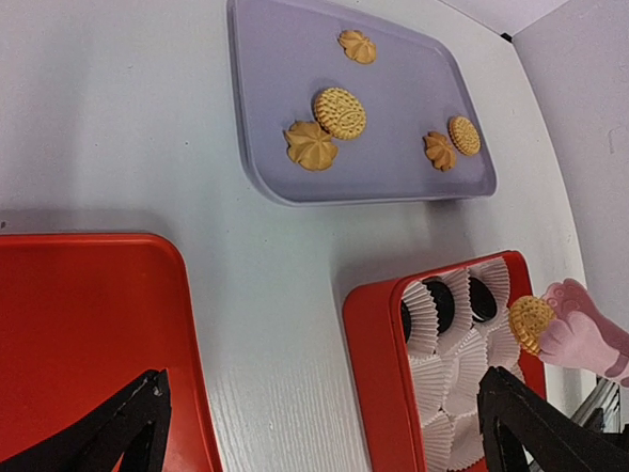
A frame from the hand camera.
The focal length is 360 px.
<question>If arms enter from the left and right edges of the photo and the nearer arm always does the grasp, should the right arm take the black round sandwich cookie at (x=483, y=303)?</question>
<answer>yes</answer>
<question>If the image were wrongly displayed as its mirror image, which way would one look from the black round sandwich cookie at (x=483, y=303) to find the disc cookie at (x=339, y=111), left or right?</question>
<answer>right</answer>
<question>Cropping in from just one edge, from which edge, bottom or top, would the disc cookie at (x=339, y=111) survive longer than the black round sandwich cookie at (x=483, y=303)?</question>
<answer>bottom</answer>
